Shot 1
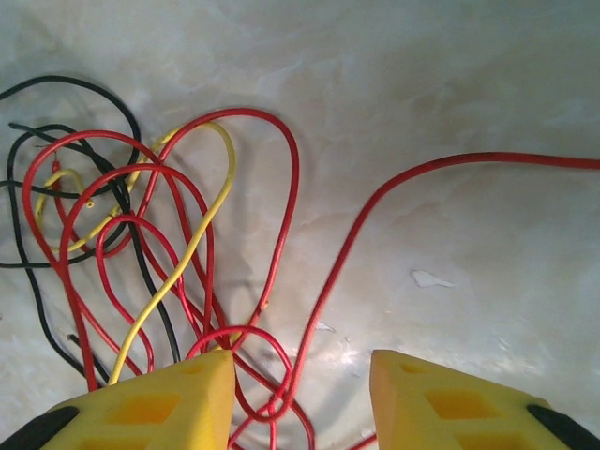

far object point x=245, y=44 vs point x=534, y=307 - Point x=245, y=44
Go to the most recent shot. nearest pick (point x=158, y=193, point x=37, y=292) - Point x=158, y=193
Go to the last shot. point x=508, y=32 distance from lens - 12.5 centimetres
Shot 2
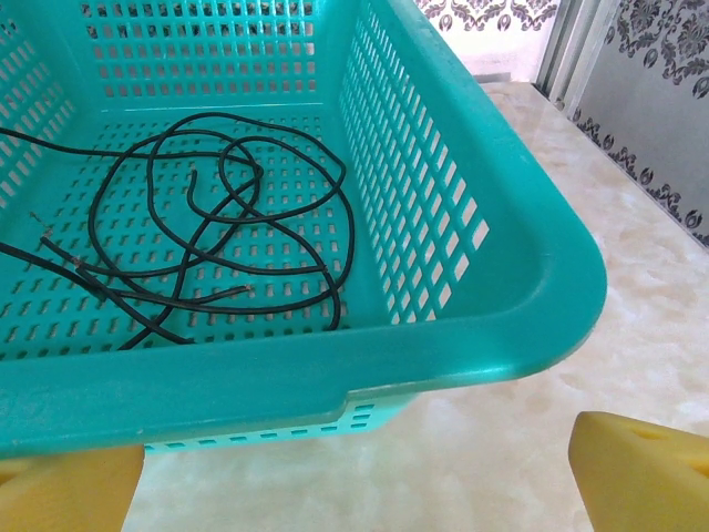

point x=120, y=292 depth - 19.7 centimetres
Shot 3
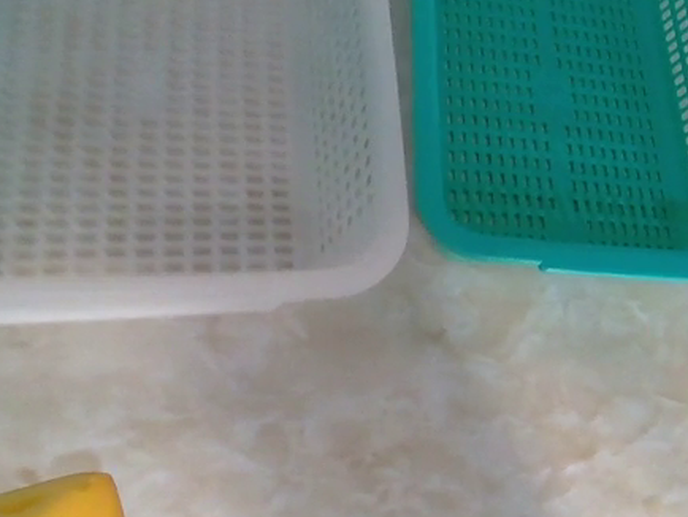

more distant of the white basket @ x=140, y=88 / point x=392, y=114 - The white basket @ x=140, y=88
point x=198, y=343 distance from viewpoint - 36.7 centimetres
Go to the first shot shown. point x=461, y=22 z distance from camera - 12.9 centimetres
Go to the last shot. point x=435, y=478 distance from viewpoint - 35.6 centimetres
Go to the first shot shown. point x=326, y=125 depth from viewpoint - 15.2 centimetres
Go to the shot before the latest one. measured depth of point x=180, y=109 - 34.7 centimetres
